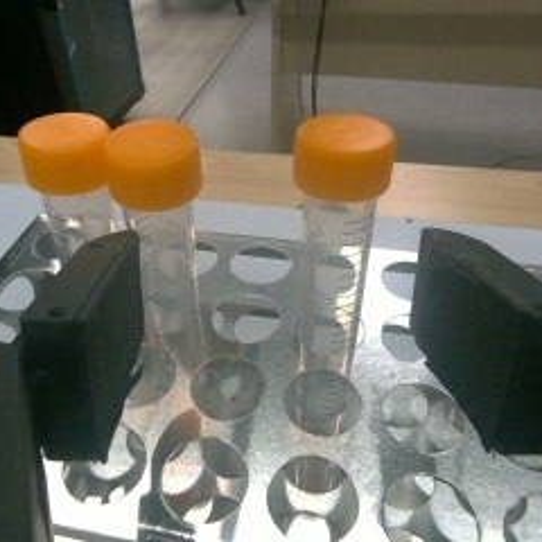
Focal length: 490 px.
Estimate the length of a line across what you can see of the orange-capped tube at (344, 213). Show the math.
Actual size ≈ 6.3 cm
Edges: (344, 114), (344, 373)
Apparent size = 373 - 114 = 259 px
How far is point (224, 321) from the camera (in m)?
0.138
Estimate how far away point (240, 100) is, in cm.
210.8
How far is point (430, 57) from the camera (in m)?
1.267
